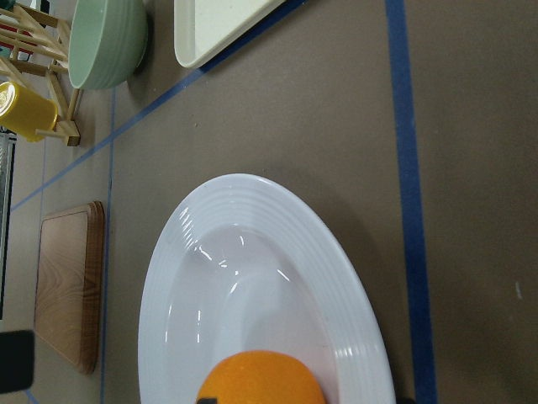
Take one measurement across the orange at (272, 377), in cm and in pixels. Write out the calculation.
Actual size ~ 5.2 cm
Edges: (207, 377), (314, 377)
Apparent size = 314 - 207 = 107 px
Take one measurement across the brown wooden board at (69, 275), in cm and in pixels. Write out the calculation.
Actual size ~ 20.0 cm
Edges: (65, 357), (73, 209)
Apparent size = sqrt((73 - 65)**2 + (357 - 209)**2) = 148 px
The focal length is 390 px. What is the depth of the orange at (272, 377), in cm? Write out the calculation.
Depth = focal length * actual size / apparent size = 390 * 5.2 / 107 = 19.0 cm
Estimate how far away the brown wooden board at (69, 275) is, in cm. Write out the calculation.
Depth = focal length * actual size / apparent size = 390 * 20.0 / 148 = 52.7 cm
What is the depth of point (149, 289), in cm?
29.2
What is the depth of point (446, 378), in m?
0.159
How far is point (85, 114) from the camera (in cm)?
59.7
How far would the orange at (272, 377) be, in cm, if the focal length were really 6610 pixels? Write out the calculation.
Depth = focal length * actual size / apparent size = 6610 * 5.2 / 107 = 321.2 cm
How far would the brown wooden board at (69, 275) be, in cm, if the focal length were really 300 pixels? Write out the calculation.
Depth = focal length * actual size / apparent size = 300 * 20.0 / 148 = 40.5 cm
